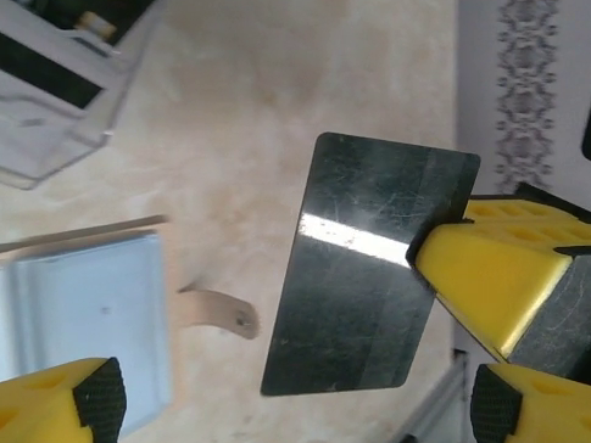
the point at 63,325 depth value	20.6 cm
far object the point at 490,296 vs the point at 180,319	the point at 180,319
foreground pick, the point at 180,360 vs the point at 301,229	the point at 301,229
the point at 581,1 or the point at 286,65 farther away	the point at 581,1
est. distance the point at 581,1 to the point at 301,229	63.2 cm
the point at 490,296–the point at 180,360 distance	19.0 cm
